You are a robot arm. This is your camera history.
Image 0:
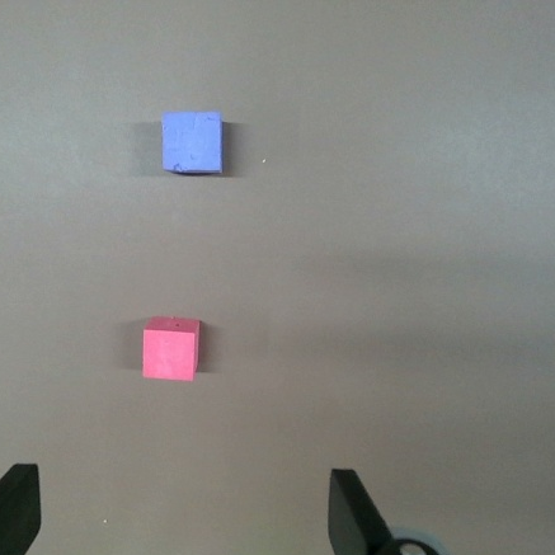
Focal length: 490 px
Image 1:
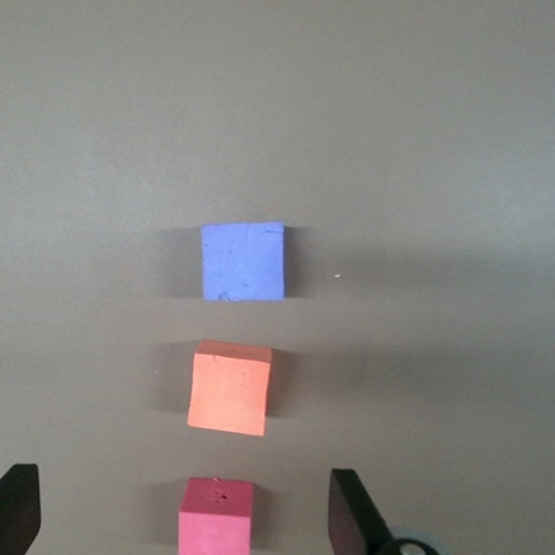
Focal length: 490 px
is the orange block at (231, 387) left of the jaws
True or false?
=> False.
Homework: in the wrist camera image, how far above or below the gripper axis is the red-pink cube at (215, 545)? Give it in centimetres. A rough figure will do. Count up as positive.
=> -16
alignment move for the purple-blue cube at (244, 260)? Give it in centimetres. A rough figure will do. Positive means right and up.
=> (3, 8)
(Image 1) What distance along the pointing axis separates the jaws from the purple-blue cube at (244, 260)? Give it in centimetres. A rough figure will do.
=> 22
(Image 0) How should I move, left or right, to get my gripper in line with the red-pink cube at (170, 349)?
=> left
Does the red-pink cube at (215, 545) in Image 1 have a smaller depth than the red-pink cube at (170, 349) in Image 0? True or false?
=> True.
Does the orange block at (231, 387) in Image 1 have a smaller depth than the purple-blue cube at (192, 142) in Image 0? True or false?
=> True.
